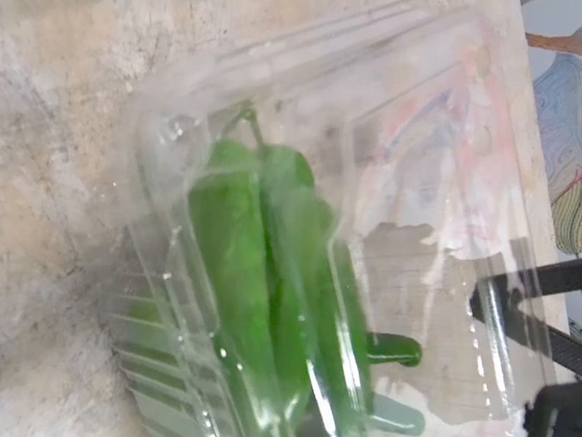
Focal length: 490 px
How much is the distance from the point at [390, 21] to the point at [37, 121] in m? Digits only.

0.207

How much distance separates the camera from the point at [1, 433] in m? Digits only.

0.107

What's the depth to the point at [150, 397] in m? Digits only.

0.134

